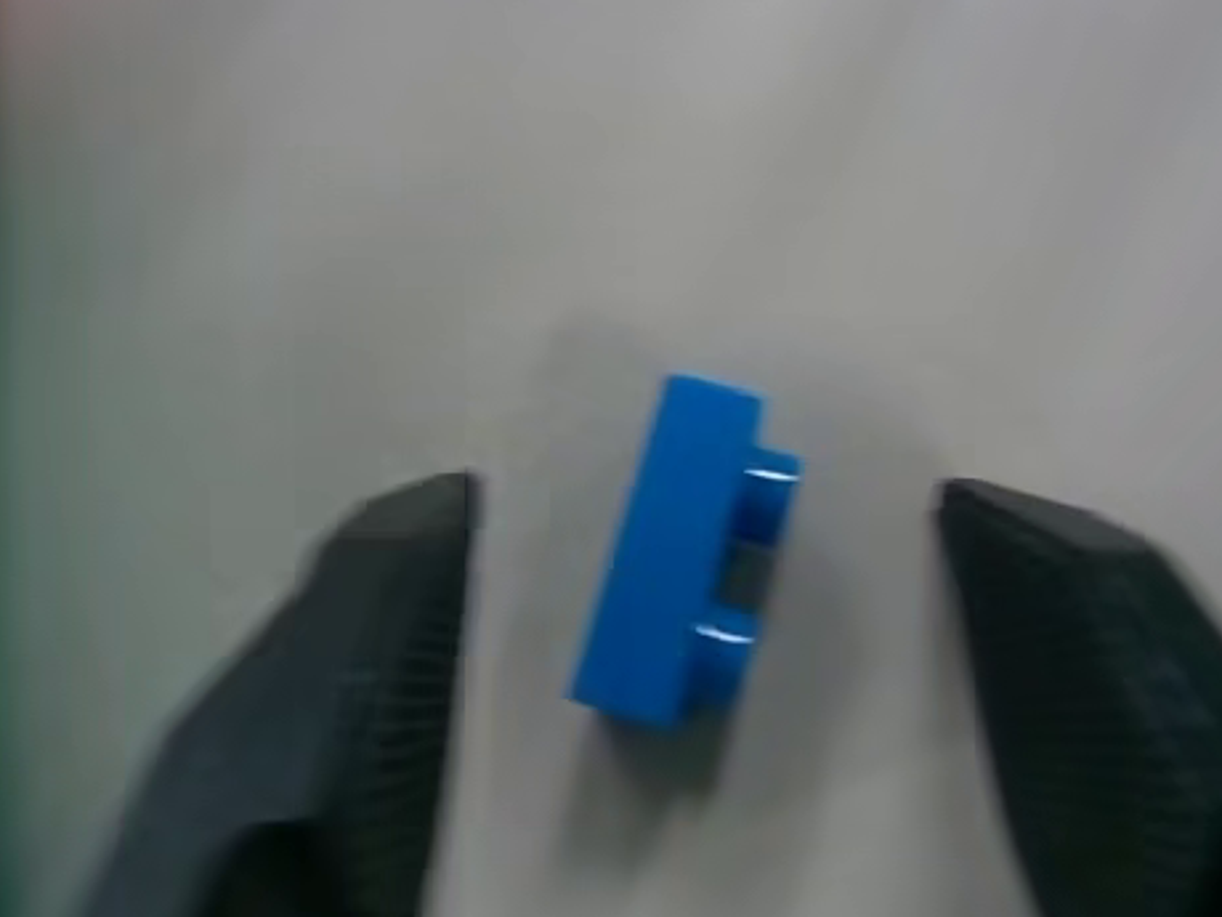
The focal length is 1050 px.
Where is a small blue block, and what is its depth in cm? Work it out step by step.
Location: (689, 551)
Opposite edges: (643, 725), (745, 392)
Size in pixels = sqrt((745 - 643)^2 + (725 - 392)^2) = 348 px
Actual size: about 3.2 cm
Depth = focal length * actual size / size in pixels = 1050 * 3.2 / 348 = 9.7 cm
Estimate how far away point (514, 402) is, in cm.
11.7
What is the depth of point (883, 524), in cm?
10.6
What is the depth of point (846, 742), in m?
0.101
